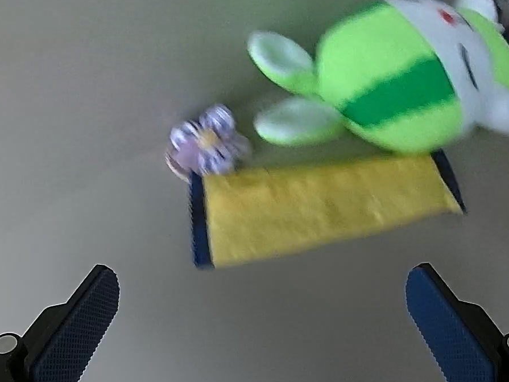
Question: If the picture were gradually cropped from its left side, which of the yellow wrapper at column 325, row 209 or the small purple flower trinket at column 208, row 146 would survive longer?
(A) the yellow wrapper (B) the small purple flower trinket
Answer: A

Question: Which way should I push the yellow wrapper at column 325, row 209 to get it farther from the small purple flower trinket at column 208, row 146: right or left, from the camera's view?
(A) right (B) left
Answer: A

